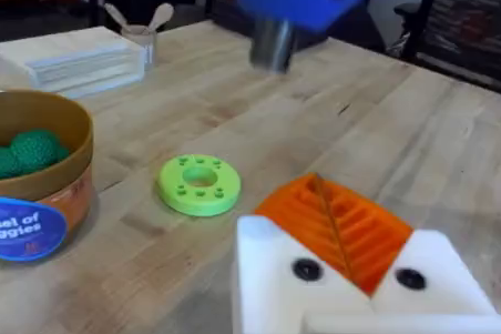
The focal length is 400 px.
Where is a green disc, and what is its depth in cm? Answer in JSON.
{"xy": [198, 179], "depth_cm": 45.0}
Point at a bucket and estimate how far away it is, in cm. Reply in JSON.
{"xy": [9, 218], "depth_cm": 29.6}
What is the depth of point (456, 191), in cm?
51.5
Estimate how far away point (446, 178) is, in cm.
53.6
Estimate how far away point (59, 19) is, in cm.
316.2
